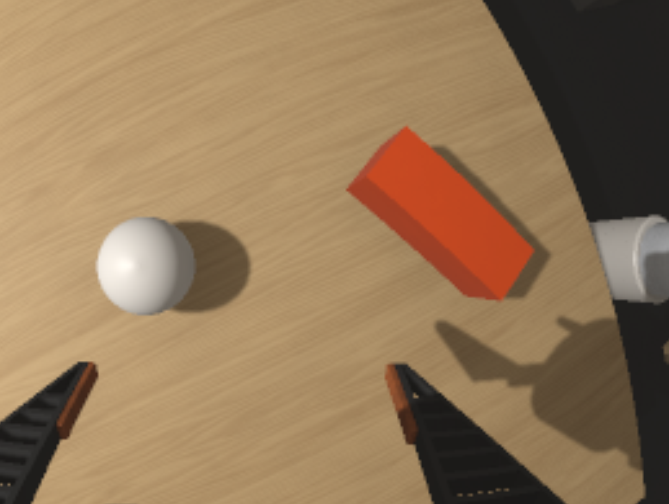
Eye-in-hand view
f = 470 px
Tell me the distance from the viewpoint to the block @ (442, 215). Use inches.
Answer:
It's about 12.4 inches away.
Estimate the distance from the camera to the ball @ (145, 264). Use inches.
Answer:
It's 10.4 inches away.
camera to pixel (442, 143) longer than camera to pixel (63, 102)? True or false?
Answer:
True
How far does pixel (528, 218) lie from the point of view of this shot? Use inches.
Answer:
It's roughly 15.6 inches from the lens.
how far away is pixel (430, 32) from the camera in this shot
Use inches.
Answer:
The camera is 15.1 inches from pixel (430, 32).
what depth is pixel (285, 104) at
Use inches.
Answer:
Around 13.9 inches.
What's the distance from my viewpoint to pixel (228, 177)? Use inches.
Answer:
Maybe 13.4 inches.
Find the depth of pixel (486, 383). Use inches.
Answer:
Close to 15.1 inches.
